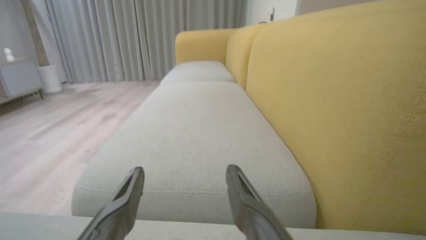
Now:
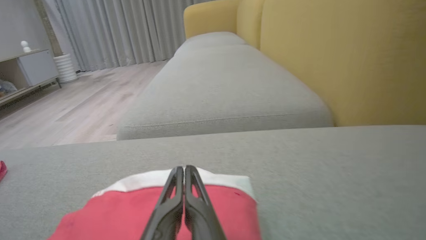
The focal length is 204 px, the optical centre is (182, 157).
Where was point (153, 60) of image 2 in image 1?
[143, 79]
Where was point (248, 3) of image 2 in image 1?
[238, 38]
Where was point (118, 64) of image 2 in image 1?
[106, 79]
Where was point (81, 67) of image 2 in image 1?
[68, 78]
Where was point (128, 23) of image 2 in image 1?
[120, 41]
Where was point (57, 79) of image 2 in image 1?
[39, 89]
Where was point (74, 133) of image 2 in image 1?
[44, 157]
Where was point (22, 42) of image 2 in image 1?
[5, 50]
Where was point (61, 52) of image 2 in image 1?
[47, 62]
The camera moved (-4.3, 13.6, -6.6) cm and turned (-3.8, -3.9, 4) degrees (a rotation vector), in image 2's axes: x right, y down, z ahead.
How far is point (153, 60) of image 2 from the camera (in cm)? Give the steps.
Match in image 1: (143, 79)
Lens distortion: small
With the camera's turn undone = (143, 79) rotated by (3.8, 3.9, -4) degrees = (150, 67)
Shift in y = 67 - 60 = 7 px, too small to triangulate
Estimated depth ≈ 342.8 cm
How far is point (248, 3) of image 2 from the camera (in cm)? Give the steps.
Match in image 1: (238, 38)
Lens distortion: small
With the camera's turn undone = (238, 38) rotated by (3.8, 3.9, -4) degrees = (246, 12)
Shift in y = 12 - 3 = 9 px, too small to triangulate
Estimated depth ≈ 153.5 cm
